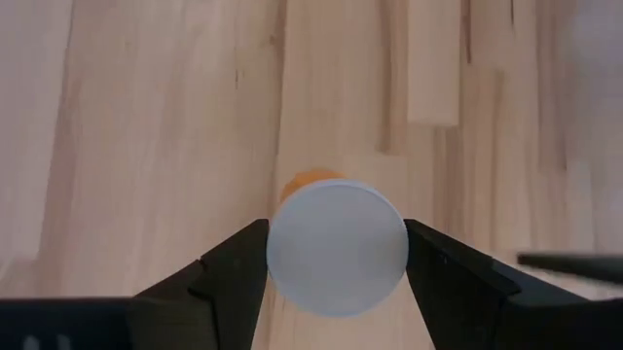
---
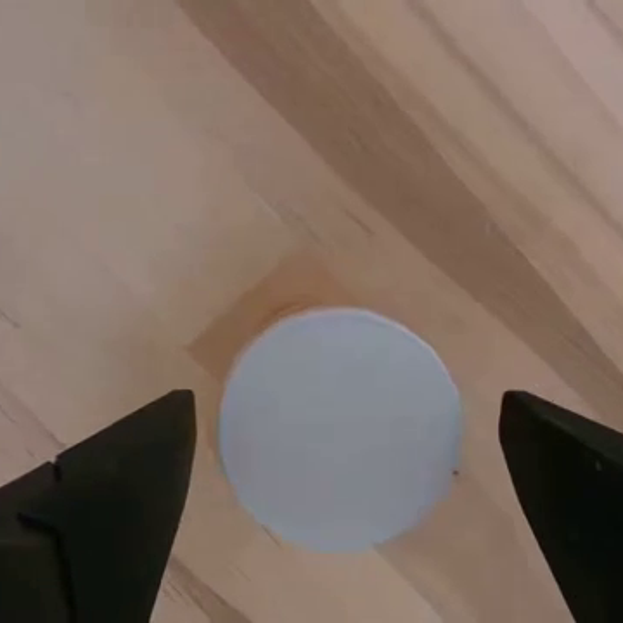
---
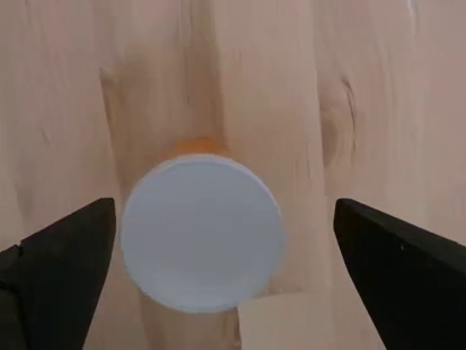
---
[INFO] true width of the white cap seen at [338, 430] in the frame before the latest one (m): 0.04
